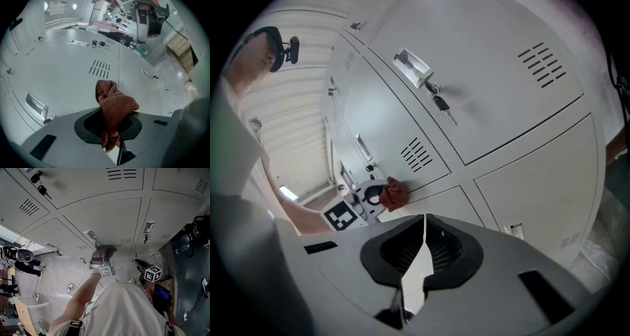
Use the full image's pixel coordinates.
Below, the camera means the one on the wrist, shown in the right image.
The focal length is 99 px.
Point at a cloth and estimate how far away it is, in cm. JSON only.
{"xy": [394, 194], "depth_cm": 24.0}
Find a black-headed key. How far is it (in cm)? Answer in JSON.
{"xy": [440, 104], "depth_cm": 12.0}
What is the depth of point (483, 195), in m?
0.17
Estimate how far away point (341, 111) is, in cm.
33.1
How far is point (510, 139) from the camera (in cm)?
11.7
